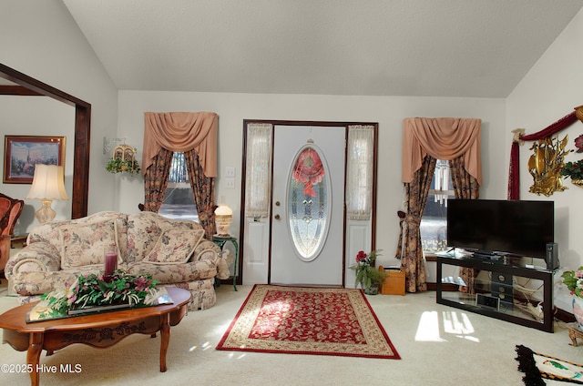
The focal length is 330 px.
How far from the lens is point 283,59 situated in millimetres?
4008

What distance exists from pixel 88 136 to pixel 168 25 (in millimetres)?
1650

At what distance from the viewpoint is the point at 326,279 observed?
14.7ft

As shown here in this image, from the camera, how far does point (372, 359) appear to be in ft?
8.15

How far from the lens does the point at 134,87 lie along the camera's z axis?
4.55 meters

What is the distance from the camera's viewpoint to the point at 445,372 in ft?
7.61

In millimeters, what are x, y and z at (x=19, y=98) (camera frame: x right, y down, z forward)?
(-3873, -1343, 4746)

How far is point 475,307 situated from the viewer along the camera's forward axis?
11.8 feet

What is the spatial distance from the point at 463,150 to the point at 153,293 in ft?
12.9

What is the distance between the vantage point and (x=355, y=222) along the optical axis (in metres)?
4.50

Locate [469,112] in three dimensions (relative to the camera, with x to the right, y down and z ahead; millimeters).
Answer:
(2395, -1084, 4480)

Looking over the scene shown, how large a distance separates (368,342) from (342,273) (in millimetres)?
1716

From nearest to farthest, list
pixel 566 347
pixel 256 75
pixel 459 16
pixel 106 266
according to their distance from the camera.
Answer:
pixel 106 266, pixel 566 347, pixel 459 16, pixel 256 75

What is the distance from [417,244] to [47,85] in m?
4.61

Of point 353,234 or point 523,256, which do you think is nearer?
point 523,256

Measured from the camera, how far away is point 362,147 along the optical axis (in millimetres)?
4500

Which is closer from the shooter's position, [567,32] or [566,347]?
[566,347]

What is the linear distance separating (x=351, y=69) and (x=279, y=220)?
214 centimetres

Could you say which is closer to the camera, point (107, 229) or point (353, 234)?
point (107, 229)

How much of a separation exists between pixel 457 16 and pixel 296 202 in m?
2.77

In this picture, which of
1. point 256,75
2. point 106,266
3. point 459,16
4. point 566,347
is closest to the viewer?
point 106,266

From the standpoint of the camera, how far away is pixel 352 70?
4137 millimetres

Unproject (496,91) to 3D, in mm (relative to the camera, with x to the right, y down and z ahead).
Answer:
(2685, -1328, 4355)
